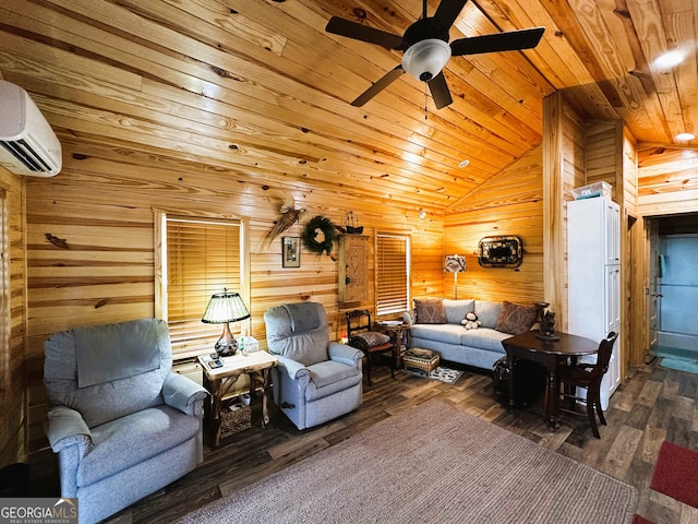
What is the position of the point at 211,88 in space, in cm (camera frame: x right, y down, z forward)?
(-108, -135, 227)

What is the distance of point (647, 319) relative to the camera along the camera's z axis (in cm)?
441

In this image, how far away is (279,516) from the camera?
5.92 feet

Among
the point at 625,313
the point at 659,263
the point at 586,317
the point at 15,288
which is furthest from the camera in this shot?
the point at 659,263

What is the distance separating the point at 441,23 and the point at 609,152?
347 centimetres

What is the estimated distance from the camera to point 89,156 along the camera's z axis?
8.16 ft

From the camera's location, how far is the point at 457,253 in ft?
17.9

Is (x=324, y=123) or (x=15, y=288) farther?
(x=324, y=123)

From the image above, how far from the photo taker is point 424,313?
480 cm

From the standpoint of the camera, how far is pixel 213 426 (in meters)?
2.51

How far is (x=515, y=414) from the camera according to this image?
9.78 feet

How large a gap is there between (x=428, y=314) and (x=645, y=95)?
11.6 feet

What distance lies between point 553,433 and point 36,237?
4.70 m

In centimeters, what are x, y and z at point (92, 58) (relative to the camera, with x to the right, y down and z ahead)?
(-165, -131, 187)

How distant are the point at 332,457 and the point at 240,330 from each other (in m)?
1.71

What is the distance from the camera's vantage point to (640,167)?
4164mm

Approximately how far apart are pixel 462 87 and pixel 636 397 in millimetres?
3938

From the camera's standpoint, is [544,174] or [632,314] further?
[632,314]

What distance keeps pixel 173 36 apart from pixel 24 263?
2.03 meters

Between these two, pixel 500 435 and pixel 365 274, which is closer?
pixel 500 435

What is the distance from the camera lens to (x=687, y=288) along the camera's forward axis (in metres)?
4.96

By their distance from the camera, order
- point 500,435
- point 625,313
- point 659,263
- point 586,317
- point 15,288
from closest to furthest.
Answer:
point 15,288
point 500,435
point 586,317
point 625,313
point 659,263

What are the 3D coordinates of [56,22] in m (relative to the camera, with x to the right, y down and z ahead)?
(-1.66, -1.36, 1.65)
